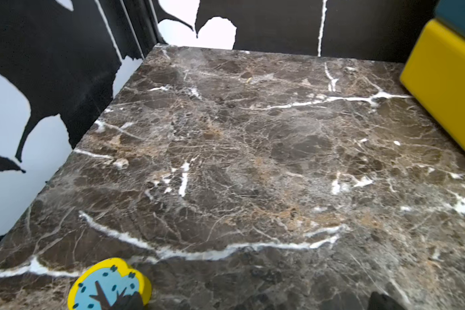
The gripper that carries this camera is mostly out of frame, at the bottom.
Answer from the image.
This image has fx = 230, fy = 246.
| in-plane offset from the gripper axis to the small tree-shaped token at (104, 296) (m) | left 0.101, down 0.043 |
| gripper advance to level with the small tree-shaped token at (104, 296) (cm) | 3.6 |
